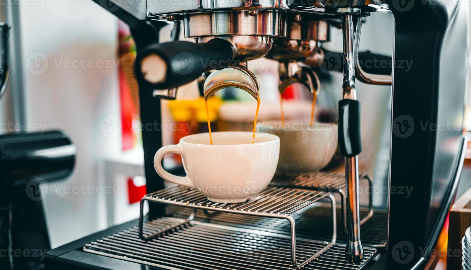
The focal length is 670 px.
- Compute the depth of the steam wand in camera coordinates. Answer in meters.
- 0.574 m
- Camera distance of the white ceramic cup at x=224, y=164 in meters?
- 0.618 m
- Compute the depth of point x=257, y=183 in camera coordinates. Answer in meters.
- 0.631 m
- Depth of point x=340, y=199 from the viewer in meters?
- 0.719 m
